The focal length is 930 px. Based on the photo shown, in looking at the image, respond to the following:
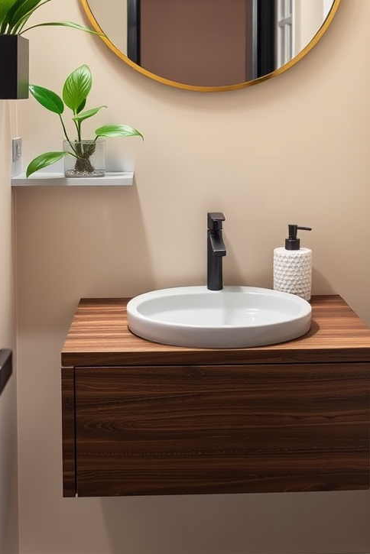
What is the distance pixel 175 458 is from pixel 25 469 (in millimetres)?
629

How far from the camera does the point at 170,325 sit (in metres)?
1.97

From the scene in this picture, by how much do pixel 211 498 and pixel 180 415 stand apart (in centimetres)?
57

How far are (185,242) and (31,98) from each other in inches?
20.7

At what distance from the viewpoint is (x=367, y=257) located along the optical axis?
239 cm

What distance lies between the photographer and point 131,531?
2457 mm

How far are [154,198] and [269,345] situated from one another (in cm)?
58

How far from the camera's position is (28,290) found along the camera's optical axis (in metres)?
2.37

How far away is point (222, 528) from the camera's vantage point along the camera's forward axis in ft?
8.07

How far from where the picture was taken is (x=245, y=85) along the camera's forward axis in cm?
228

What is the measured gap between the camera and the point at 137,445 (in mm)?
1962

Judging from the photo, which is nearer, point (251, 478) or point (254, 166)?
point (251, 478)

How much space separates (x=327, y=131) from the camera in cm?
233

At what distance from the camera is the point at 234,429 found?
196 centimetres

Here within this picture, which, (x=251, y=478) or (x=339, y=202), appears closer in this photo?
(x=251, y=478)

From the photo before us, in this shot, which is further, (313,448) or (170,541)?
(170,541)

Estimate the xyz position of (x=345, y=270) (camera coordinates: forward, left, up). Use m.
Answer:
(2.39, -0.41, 0.02)

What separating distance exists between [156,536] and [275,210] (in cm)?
90

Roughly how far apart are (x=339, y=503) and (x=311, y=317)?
1.92ft

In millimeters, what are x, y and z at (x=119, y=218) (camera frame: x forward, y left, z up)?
(2357, 165, 148)

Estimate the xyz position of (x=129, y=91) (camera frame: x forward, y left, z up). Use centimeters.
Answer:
(231, 14, 47)
